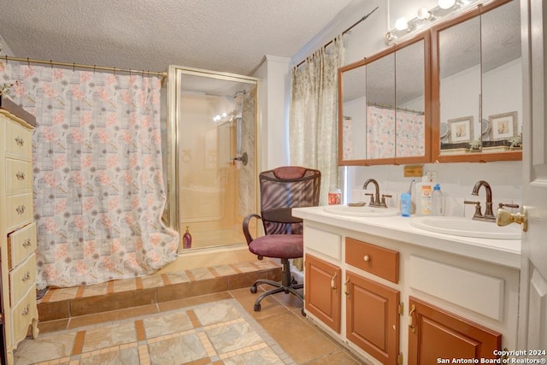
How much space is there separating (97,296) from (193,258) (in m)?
0.87

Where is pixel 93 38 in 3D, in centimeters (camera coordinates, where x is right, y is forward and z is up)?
(-169, 279, 135)

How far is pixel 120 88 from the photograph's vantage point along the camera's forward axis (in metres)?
2.74

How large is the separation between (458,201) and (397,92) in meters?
0.78

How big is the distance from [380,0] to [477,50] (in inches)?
36.9

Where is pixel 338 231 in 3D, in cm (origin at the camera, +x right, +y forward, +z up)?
(39, 175, -29)

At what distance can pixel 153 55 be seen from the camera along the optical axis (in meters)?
3.19

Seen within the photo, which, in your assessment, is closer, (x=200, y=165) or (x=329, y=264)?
(x=329, y=264)

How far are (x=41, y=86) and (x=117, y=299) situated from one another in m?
1.87

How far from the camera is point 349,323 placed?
1.66m

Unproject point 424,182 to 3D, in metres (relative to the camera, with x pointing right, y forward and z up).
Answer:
(0.87, 1.71, 0.00)

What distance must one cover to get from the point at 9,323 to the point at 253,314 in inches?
56.6

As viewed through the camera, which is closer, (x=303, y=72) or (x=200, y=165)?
(x=303, y=72)

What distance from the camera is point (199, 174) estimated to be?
139 inches

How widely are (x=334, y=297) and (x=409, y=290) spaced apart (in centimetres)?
55

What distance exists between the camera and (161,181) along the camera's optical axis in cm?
286

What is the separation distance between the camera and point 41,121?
2475mm

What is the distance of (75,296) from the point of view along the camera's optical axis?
2.31 m

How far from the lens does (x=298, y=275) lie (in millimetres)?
3006

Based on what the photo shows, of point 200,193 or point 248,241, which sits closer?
point 248,241

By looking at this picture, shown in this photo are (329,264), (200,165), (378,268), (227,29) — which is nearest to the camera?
(378,268)

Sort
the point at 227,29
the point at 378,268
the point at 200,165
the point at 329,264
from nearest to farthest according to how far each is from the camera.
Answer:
the point at 378,268
the point at 329,264
the point at 227,29
the point at 200,165

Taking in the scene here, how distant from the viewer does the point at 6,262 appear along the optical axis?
155 cm
